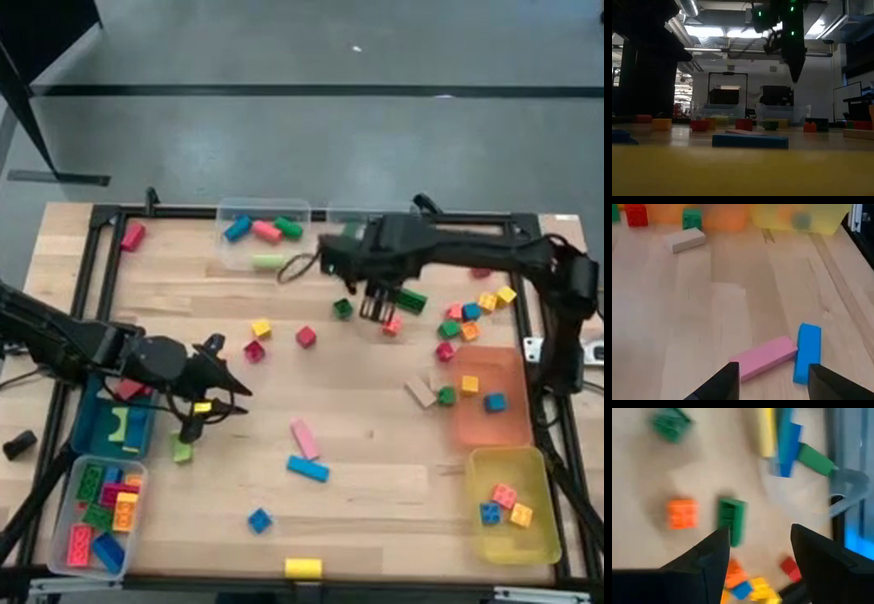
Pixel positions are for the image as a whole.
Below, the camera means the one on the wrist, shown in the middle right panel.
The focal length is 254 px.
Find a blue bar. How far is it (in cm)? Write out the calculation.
Location: (806, 351)
Endpoints: (797, 353), (821, 356)
Size in pixels = √((821 - 797)² + (356 - 353)²) = 24 px
Real size ≈ 2.6 cm
Distance from the camera = focal length × real size / size in pixels = 254 × 2.6 / 24 = 27.5 cm
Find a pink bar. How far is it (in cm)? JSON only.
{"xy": [763, 357], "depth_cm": 26.0}
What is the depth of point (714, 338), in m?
0.285
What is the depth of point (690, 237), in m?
0.388
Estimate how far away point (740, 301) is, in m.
0.331
